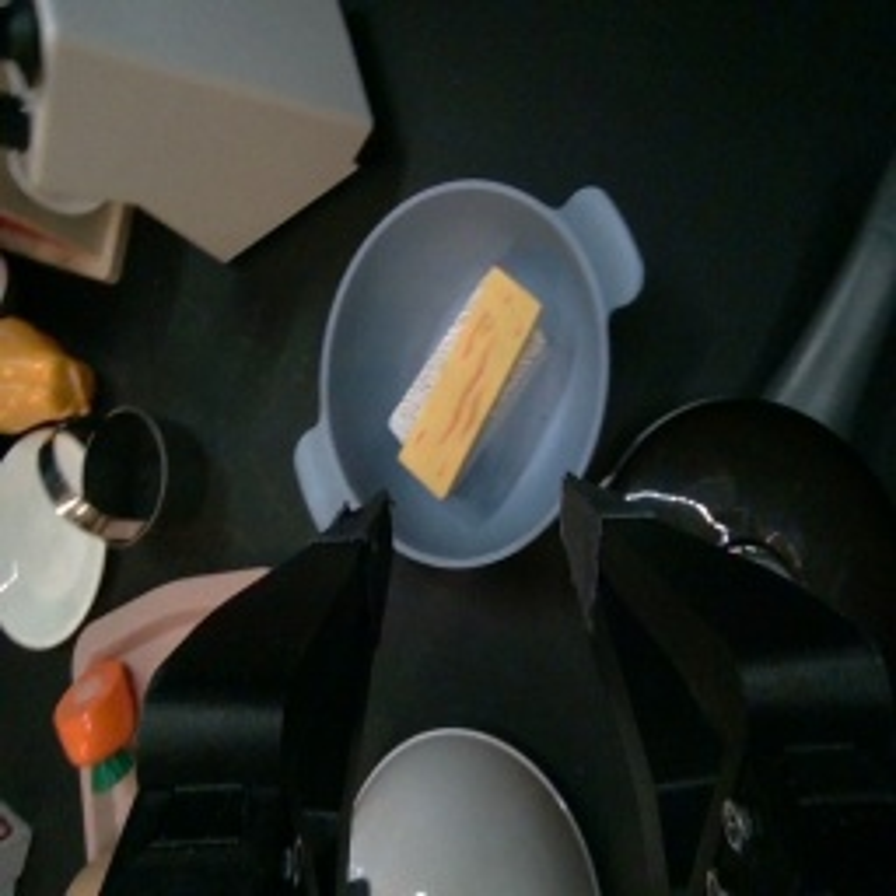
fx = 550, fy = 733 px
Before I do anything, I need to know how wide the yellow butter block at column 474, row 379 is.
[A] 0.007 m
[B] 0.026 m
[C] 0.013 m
[B]
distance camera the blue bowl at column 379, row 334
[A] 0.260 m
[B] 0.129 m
[A]
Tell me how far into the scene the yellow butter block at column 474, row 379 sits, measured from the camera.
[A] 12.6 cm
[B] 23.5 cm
[B]
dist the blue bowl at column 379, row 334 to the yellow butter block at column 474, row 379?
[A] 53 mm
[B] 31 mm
[A]
